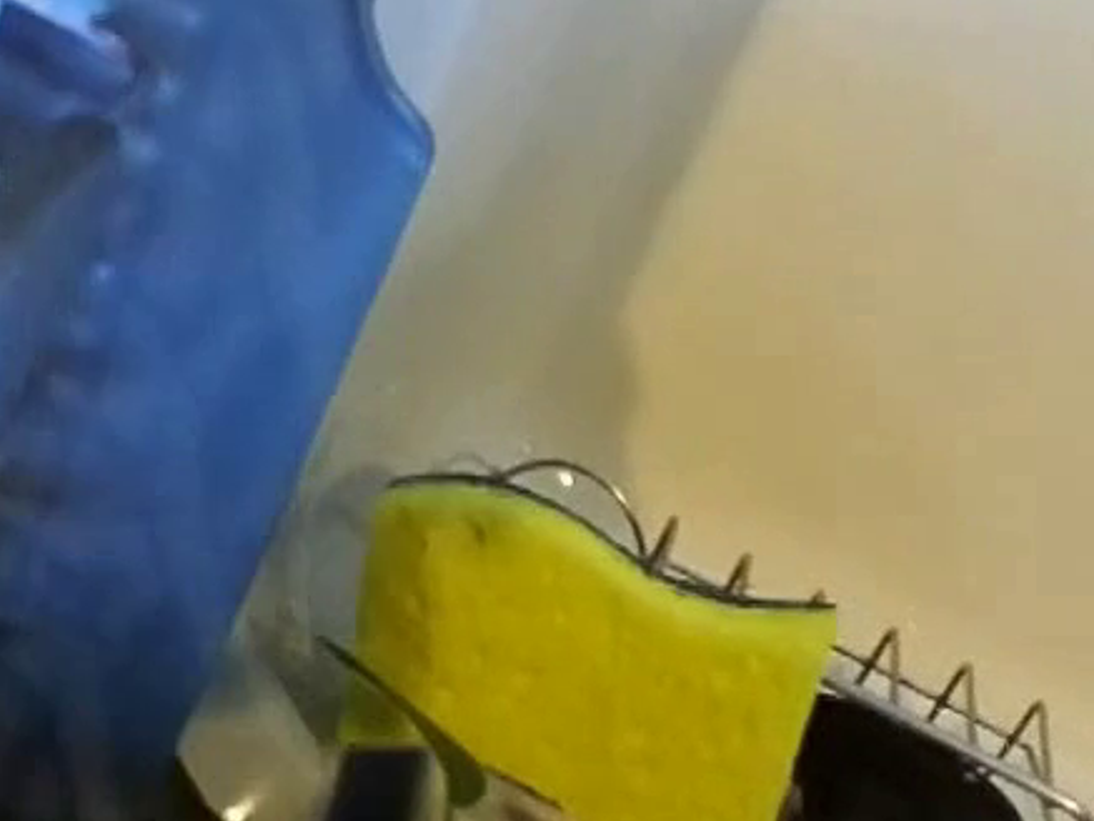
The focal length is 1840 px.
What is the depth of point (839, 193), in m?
0.558
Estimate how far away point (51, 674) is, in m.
0.389
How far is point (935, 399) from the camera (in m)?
0.582
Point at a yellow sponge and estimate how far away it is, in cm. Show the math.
Location: (617, 687)
Endpoints: (364, 585), (794, 752)
Size in pixels = √((794 − 364)² + (752 − 585)²) = 461 px
Real size ≈ 11.3 cm
Depth = focal length × real size / size in pixels = 1840 × 11.3 / 461 = 45.1 cm
